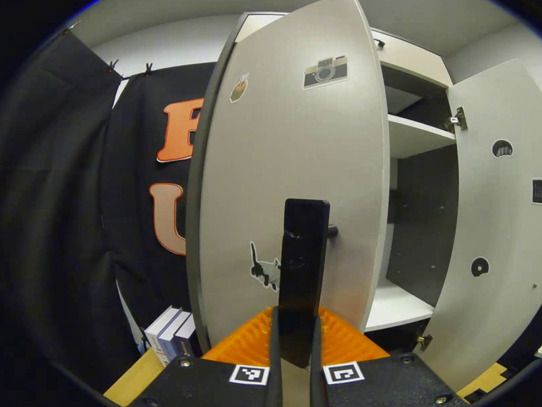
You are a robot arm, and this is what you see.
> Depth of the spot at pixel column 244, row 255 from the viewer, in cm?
13.7
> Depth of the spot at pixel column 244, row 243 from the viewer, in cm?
13.7
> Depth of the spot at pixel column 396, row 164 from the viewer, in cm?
24.0
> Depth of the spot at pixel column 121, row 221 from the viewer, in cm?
30.4
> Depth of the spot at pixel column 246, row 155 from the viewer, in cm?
13.7
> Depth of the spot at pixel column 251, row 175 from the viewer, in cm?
13.4
